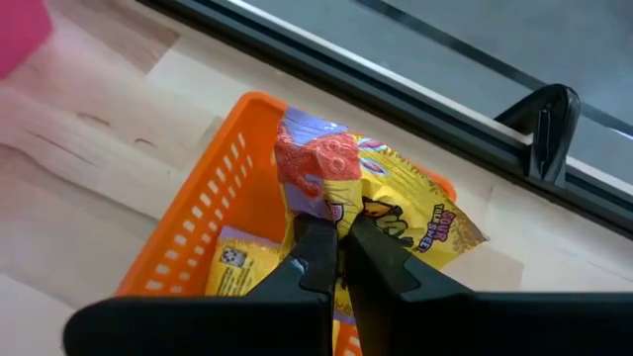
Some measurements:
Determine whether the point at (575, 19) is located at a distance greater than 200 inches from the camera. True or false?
false

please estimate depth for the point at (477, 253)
Its depth is about 20.4 centimeters.

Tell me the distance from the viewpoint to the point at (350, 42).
Looks like 120.9 centimeters.

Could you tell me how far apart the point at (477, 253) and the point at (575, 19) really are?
roughly 205.1 centimeters

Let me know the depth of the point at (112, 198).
Roughly 18.3 centimeters from the viewpoint.

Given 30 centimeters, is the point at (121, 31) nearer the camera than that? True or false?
true

